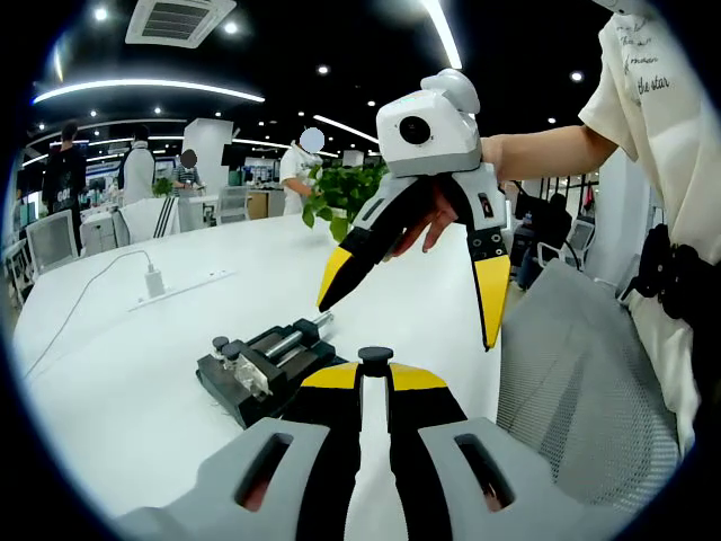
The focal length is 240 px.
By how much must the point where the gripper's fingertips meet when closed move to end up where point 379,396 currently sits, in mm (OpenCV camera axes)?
(8, 89, 119)

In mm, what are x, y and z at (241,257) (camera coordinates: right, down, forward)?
(-363, -16, 617)

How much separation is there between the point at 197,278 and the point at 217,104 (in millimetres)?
5018

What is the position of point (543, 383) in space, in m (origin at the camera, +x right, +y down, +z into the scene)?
(0.209, 0.144, 0.200)

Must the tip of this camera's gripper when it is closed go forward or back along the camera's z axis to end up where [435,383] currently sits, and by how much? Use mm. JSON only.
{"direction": "back", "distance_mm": 30}

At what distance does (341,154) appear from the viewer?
5267 millimetres

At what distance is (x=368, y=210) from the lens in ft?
0.636

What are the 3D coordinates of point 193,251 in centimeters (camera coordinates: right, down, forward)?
(-56.7, -3.6, 62.2)

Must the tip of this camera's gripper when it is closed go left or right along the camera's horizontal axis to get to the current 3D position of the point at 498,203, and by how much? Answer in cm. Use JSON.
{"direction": "right", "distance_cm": 8.3}

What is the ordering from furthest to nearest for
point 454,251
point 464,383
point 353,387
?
point 454,251 > point 464,383 > point 353,387

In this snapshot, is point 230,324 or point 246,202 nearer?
point 230,324

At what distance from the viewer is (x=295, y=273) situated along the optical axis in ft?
1.817

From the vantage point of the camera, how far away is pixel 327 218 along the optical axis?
30.10 inches

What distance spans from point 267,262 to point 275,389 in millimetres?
466

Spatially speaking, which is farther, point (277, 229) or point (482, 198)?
point (277, 229)

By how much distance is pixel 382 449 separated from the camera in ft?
0.553

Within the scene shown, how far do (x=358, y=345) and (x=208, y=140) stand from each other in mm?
5343

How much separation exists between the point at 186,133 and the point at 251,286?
17.530ft

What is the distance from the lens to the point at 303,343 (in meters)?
0.275

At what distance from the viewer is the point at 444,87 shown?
13.7 cm

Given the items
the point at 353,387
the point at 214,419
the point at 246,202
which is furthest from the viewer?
the point at 246,202

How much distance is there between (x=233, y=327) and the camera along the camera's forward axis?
0.318 meters

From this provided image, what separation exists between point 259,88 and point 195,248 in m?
4.072

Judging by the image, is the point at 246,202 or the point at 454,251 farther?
the point at 246,202

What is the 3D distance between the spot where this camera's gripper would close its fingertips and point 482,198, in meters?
0.131

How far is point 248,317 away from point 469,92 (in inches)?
16.17

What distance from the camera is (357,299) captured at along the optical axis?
18.16 inches
